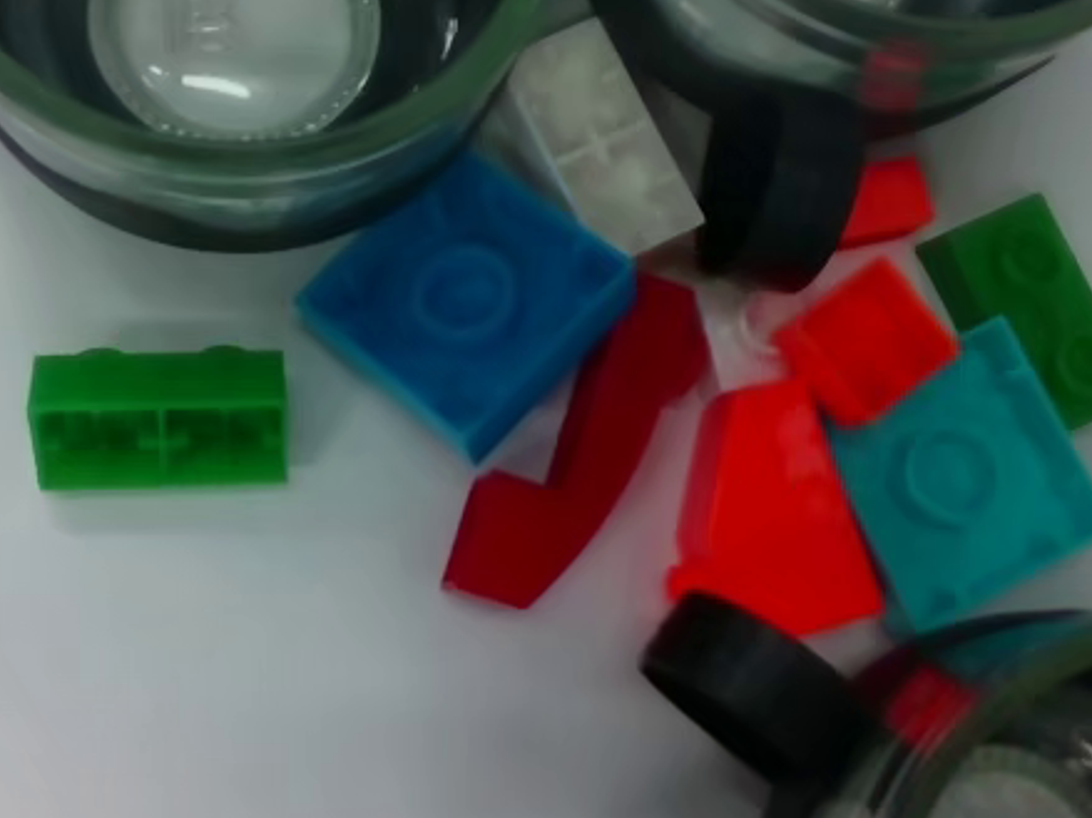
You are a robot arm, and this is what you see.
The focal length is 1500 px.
**The blue block at pixel (466, 299) stays put; if you carried the green block at pixel (155, 416) there, would you move it right or left across the image?**
Right

**Given a 0.07 meters finger opening, is the blue block at pixel (466, 299) too wide?**
No

**Would a finger opening of 0.0072 meters be too small for the green block at pixel (155, 416)?**
Yes

